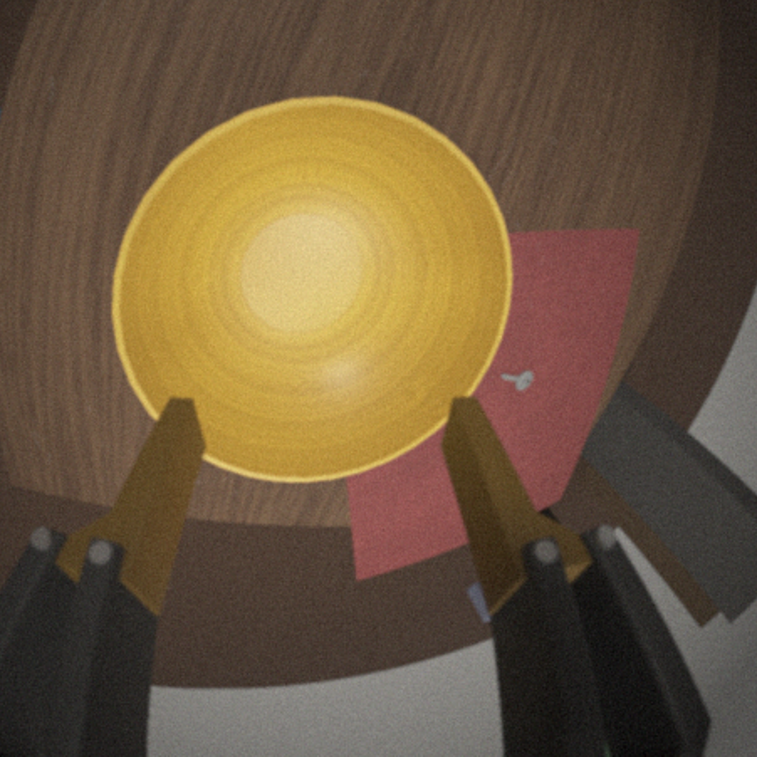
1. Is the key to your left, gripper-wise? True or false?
False.
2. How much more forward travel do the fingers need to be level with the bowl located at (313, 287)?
Something like 14.7 cm.
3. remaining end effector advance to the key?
18.6 cm more.
